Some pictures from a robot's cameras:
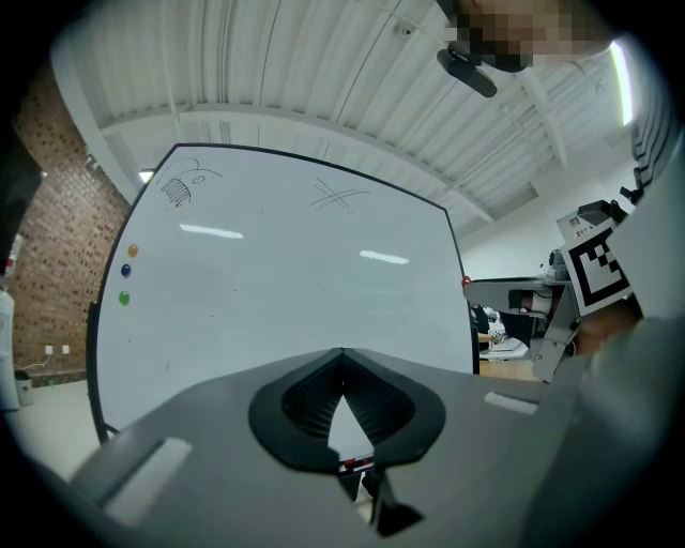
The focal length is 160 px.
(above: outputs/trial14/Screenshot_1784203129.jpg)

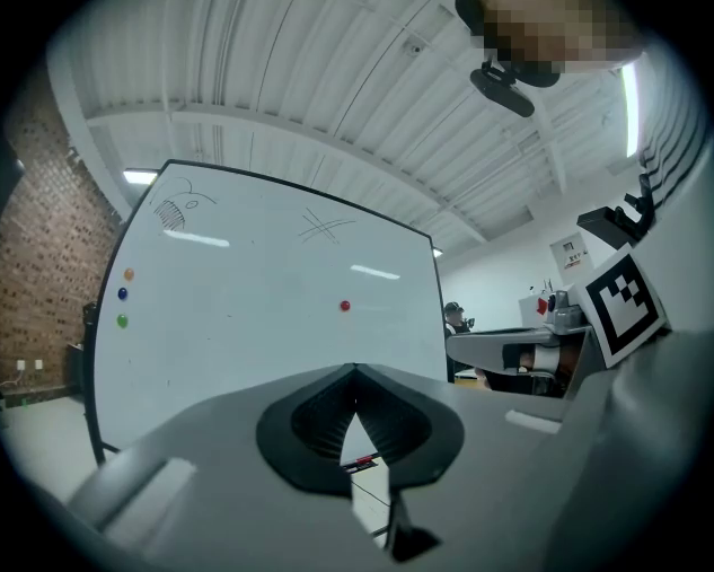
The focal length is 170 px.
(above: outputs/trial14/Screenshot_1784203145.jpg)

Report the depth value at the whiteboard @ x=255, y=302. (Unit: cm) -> About 38.6 centimetres.
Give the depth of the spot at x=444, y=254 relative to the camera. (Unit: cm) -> About 393.9 centimetres.
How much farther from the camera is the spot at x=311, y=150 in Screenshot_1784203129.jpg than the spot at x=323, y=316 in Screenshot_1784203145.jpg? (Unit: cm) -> 106.6 centimetres.
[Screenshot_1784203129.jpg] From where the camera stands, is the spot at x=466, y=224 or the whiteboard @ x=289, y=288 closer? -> The whiteboard @ x=289, y=288.
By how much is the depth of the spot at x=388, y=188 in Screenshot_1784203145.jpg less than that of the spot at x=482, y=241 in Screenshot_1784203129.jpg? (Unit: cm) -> 86.2 centimetres.
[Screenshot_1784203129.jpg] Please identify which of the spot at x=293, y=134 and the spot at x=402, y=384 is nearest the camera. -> The spot at x=402, y=384.
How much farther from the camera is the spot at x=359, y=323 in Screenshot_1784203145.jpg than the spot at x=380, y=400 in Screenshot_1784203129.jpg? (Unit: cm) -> 44.6 centimetres.
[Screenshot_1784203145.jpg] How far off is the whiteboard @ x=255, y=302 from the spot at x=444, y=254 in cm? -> About 439.4 centimetres.
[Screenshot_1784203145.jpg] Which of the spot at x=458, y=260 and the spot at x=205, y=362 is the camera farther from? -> The spot at x=458, y=260.
